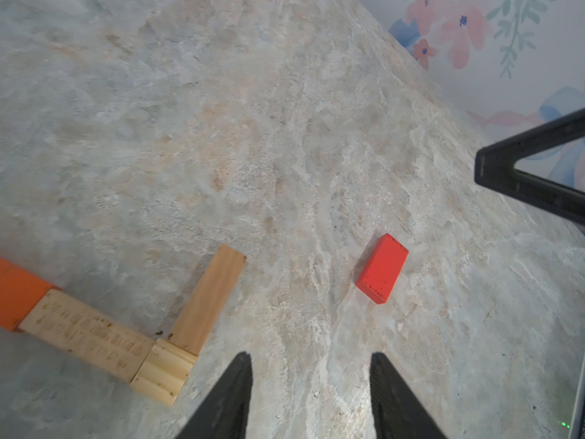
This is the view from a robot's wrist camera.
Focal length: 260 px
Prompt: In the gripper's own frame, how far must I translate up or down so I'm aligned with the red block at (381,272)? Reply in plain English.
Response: The up/down offset of the red block at (381,272) from the tool axis, in the gripper's own frame, is 7.4cm down.

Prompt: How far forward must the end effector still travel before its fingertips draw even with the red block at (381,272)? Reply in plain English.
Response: The approach-axis offset between the TCP and the red block at (381,272) is 13.9cm.

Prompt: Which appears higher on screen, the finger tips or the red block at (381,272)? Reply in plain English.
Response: In the photo, the red block at (381,272) appears higher than the finger tips.

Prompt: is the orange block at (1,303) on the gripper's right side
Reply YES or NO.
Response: NO

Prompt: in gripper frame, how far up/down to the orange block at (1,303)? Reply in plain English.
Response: The up/down move of the end effector in its own frame that lines it up with the orange block at (1,303) is 3.0cm down.

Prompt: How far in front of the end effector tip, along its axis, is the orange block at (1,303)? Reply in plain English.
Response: The orange block at (1,303) lies ahead of the gripper tips, along the gripper axis, by 5.8cm.

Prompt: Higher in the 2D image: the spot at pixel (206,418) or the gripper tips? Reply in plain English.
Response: In the 2D image, the gripper tips appear higher than the spot at pixel (206,418).

